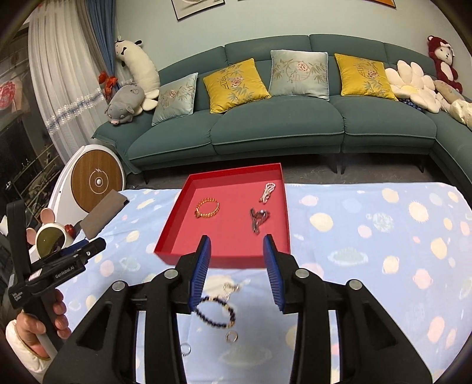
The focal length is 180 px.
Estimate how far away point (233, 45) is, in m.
1.145
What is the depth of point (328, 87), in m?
0.949
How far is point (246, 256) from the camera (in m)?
0.255
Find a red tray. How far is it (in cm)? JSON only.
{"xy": [238, 188], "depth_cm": 45.7}
